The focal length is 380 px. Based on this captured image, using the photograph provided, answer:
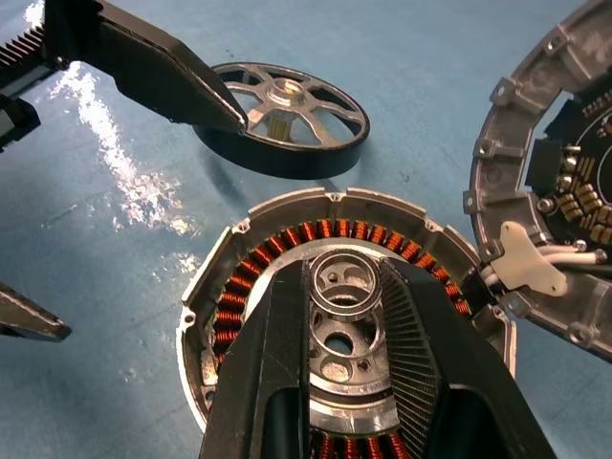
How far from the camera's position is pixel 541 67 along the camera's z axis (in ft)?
0.343

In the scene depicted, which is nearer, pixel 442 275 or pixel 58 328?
pixel 58 328

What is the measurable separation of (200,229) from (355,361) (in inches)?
3.67

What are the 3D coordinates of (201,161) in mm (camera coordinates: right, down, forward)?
(-49, -33, 190)

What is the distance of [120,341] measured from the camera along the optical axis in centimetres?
13.5

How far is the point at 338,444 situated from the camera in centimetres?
9.3

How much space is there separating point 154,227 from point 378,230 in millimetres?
96

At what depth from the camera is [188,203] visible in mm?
173

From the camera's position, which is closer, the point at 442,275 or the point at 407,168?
the point at 442,275

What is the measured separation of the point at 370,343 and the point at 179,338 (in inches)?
2.03

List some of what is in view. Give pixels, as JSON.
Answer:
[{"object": "small metal ring", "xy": [346, 284]}]

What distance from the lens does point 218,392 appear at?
0.060 m

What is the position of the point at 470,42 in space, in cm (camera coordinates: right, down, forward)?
(12.0, -13.0, 26.3)

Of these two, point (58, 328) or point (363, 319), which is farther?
point (363, 319)

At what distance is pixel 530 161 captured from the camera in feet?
0.357

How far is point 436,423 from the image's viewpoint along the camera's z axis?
2.48 inches

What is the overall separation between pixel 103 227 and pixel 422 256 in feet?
0.434

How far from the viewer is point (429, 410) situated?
64mm
